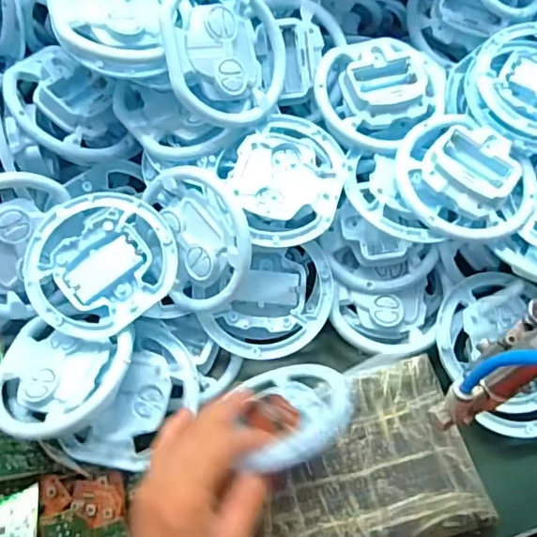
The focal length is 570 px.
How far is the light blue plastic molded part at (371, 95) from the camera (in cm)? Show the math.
Endpoints: (313, 94), (444, 94)
Real span ≈ 10.2 cm
Span in pixels = 444 - 313 = 131 px
Depth = focal length · real span / span in pixels = 570 · 10.2 / 131 = 44.4 cm
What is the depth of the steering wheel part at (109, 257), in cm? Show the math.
Endpoints: (22, 266), (178, 266)
Real span ≈ 11.2 cm
Span in pixels = 178 - 22 = 156 px
Depth = focal length · real span / span in pixels = 570 · 11.2 / 156 = 40.9 cm
